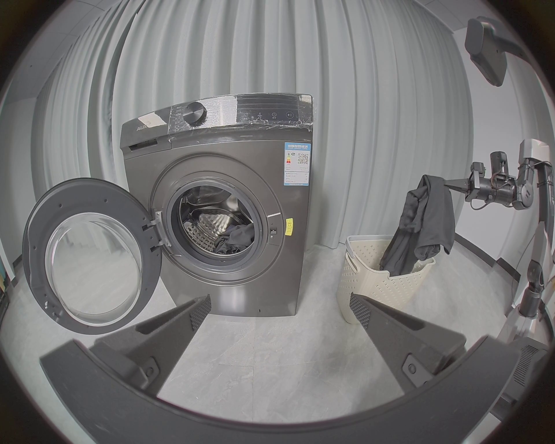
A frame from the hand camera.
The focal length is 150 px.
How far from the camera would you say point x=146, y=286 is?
About 383 mm from the camera.

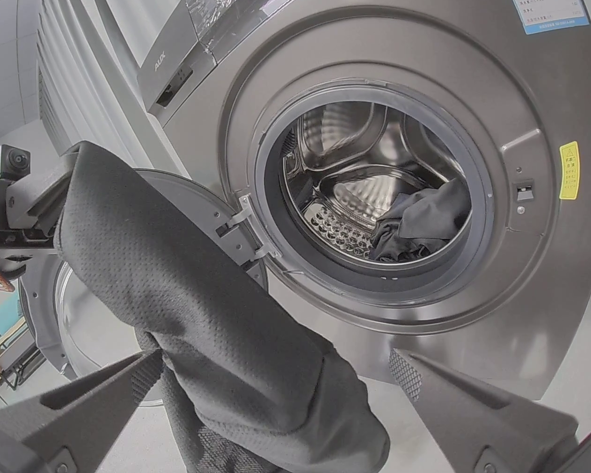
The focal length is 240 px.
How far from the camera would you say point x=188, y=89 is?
About 314 mm from the camera.

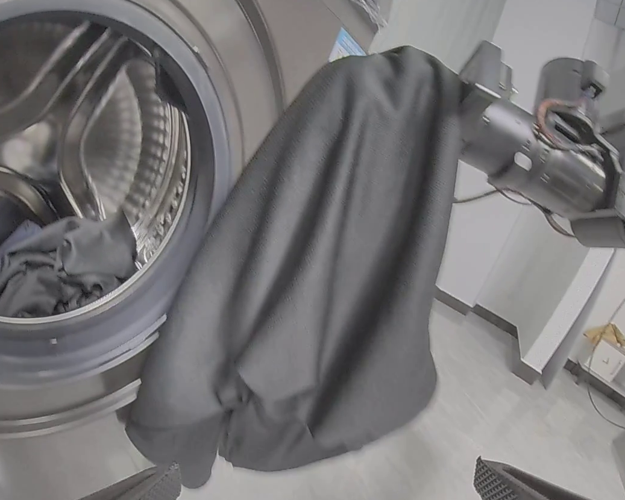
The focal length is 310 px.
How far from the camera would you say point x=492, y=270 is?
About 2307 mm from the camera.

